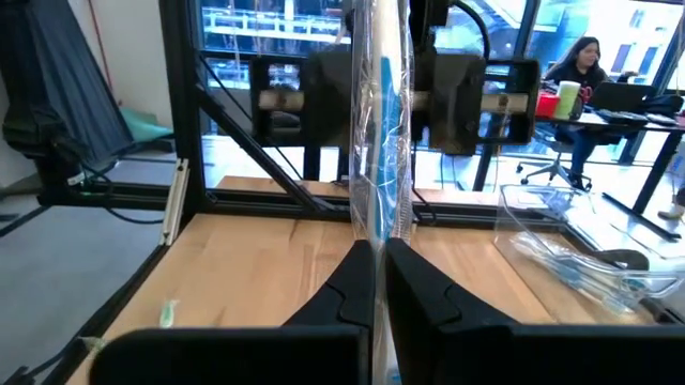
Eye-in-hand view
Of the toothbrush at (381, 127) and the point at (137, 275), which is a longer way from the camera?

the point at (137, 275)

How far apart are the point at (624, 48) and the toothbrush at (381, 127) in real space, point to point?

441 cm

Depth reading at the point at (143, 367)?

4 cm

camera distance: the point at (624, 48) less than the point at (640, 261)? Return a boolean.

false

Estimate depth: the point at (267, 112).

22 cm

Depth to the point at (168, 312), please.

41 cm

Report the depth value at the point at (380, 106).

12 cm

